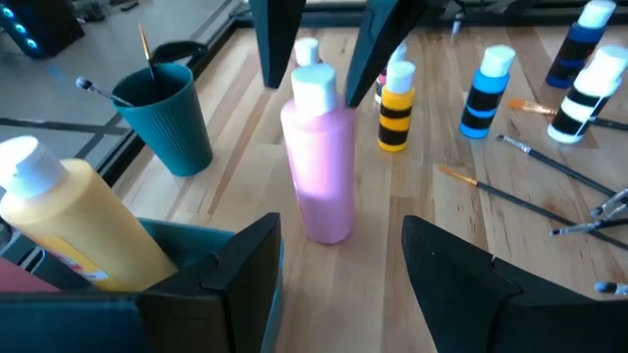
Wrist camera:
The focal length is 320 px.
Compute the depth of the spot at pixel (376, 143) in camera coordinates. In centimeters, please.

38.1 centimetres.

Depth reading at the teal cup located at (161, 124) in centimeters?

30.5 centimetres.

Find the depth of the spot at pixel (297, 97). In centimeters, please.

19.4 centimetres.

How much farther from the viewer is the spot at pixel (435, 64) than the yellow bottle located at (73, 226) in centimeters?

30.8 centimetres.

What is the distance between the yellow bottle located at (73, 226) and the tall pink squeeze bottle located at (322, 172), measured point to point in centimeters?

15.2 centimetres.

